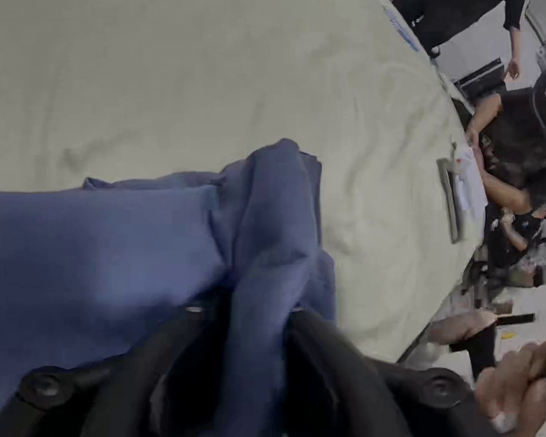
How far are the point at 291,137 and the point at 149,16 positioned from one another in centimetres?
15.9

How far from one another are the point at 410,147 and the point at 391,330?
257 millimetres

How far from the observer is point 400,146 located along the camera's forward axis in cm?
30.6

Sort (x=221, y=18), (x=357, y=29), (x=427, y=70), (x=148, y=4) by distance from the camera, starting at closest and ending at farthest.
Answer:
(x=148, y=4), (x=221, y=18), (x=357, y=29), (x=427, y=70)

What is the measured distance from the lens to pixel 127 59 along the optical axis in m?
0.12

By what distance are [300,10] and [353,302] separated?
35.7cm

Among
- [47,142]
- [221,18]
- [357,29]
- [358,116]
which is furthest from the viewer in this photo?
[357,29]

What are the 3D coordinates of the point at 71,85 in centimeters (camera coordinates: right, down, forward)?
(-12.3, -7.9, 9.8)

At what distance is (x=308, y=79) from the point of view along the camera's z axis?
0.22 meters

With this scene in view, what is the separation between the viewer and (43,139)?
0.09 meters

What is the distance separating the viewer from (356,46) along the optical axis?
0.31m

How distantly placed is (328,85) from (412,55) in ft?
1.76

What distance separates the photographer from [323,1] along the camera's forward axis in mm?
297

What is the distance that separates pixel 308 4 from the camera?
26.6cm

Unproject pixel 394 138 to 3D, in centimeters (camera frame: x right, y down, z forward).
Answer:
(17.0, -10.4, 30.0)

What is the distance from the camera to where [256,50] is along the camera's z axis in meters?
0.19

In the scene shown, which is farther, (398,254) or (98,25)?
(398,254)

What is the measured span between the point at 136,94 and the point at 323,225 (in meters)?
0.17

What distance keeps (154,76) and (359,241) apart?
0.22 meters

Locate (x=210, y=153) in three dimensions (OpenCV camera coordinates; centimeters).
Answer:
(-4.0, -4.1, 14.8)

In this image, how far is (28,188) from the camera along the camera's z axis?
0.275 ft

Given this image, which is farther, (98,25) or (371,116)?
(371,116)

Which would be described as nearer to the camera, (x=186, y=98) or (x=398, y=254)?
(x=186, y=98)
